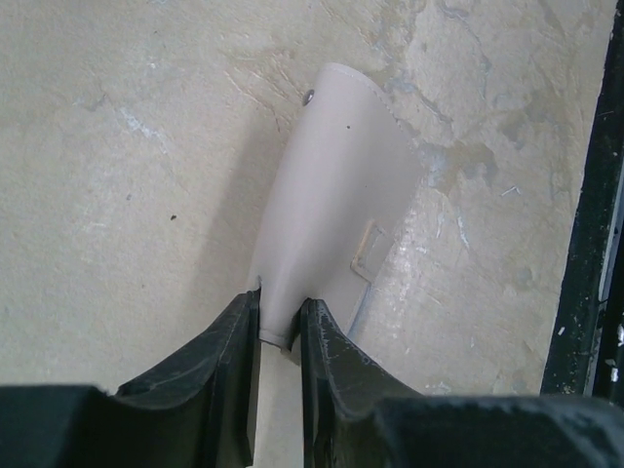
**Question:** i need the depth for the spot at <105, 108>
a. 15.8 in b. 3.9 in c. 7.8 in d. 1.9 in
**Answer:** c

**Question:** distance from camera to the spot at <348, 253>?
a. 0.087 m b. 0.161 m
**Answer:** b

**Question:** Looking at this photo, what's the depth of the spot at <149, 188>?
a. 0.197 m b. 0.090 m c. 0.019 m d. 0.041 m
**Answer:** a

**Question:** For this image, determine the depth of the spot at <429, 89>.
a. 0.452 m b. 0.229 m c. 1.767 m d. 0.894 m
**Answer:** b

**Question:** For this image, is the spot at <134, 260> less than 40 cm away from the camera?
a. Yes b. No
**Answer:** a

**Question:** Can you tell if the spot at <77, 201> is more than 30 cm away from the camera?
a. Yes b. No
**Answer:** b

